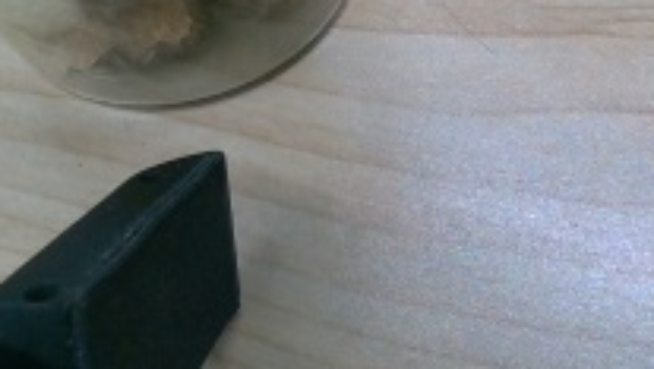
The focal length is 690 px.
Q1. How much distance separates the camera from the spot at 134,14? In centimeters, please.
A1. 10.1

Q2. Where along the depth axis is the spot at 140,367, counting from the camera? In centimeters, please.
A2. 6.9

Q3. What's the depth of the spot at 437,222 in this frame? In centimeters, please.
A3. 10.4

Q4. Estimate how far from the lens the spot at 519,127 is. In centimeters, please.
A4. 10.9

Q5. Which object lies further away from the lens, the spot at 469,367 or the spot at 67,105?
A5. spot at 67,105

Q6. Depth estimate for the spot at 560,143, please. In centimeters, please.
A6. 10.6

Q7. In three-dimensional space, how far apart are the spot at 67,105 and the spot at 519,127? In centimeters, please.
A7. 7.6

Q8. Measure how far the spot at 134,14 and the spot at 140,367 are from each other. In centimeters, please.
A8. 5.2

